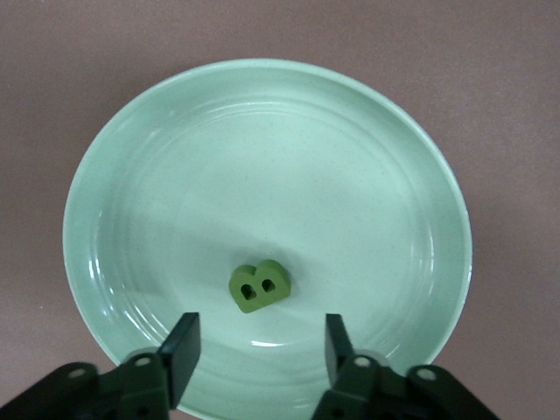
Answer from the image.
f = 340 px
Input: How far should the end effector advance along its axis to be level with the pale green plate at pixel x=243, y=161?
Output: About 13 mm.
